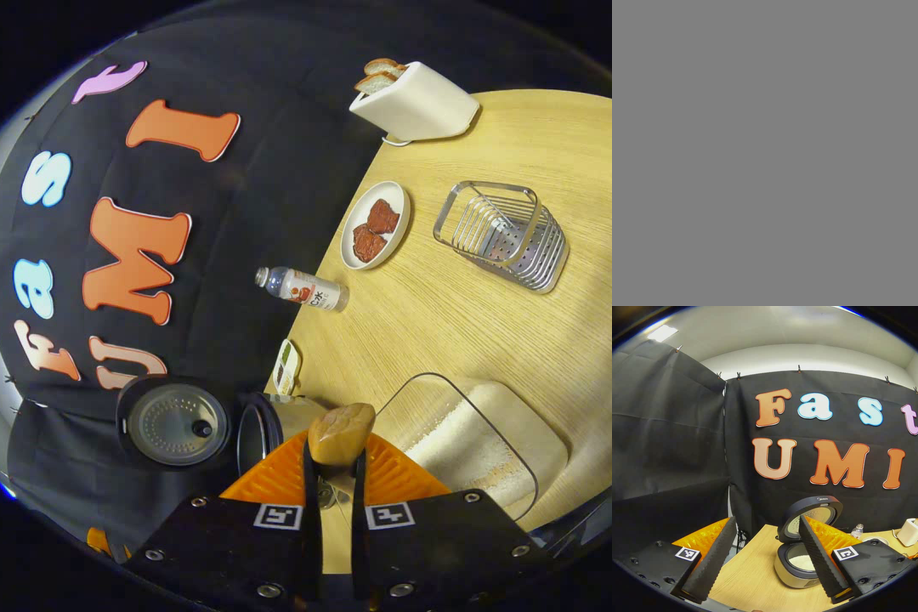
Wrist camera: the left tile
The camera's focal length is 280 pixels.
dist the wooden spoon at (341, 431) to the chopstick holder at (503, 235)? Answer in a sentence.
distance from the wooden spoon at (341, 431) to the chopstick holder at (503, 235) is roughly 27.8 centimetres

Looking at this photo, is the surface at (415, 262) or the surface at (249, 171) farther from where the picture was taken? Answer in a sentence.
Of the surface at (415, 262) and the surface at (249, 171), the one sitting further away is the surface at (249, 171).

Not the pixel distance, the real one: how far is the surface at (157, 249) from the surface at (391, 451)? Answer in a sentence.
In the real scene, the surface at (157, 249) and the surface at (391, 451) are separated by 74.5 centimetres, point to point.

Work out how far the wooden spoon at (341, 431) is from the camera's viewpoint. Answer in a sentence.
The wooden spoon at (341, 431) has a depth from the camera of 10.3 centimetres.

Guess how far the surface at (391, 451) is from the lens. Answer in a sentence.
The surface at (391, 451) appears at a camera distance of 10.6 centimetres.

